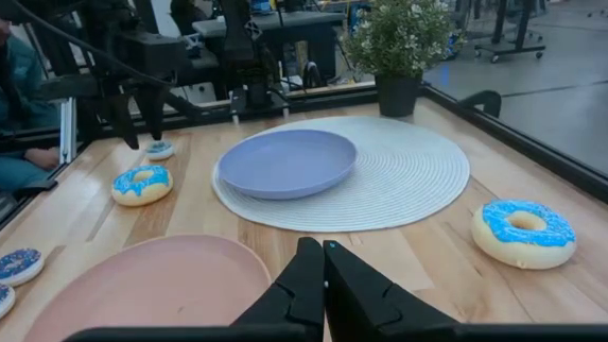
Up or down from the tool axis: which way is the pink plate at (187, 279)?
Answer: down
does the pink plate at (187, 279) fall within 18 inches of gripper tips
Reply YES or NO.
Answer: YES
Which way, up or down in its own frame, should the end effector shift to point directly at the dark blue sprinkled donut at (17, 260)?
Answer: down
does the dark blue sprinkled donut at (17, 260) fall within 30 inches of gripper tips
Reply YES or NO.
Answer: YES
